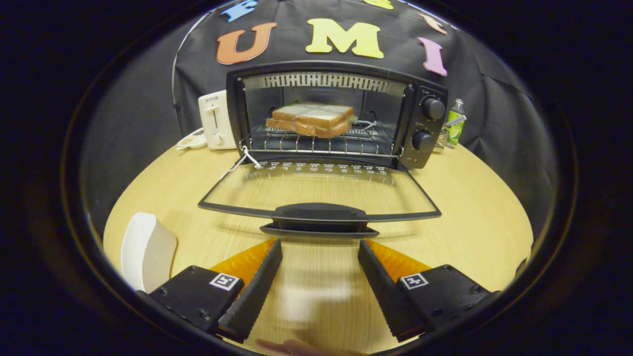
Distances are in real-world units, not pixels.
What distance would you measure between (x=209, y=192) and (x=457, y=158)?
0.588 meters

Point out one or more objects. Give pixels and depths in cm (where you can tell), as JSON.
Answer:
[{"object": "small green bottle", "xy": [455, 123]}, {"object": "white plate", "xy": [147, 249]}, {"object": "white pop-up toaster", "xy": [216, 120], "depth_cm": 25.0}, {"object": "black toaster oven", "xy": [425, 123], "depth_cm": 17.6}, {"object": "wire rack", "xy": [321, 144]}]

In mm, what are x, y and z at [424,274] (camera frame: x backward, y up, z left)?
(-65, -60, -61)

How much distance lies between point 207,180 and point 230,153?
4.41 inches

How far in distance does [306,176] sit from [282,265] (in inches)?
5.74

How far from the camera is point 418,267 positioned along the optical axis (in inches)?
3.23

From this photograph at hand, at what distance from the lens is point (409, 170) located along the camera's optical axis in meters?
0.260

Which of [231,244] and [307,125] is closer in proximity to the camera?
[231,244]

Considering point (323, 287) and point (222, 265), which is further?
point (323, 287)

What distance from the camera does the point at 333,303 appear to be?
0.306 ft

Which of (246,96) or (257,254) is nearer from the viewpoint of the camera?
(257,254)

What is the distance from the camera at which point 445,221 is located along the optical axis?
15.5 centimetres

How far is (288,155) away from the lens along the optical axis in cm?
23.2

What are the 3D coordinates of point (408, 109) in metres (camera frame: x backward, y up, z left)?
(-0.169, 0.114, -0.117)

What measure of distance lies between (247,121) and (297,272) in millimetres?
228

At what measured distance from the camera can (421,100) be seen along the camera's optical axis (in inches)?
6.04

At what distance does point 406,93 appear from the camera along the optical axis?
15.3 cm

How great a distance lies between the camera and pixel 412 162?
0.735ft
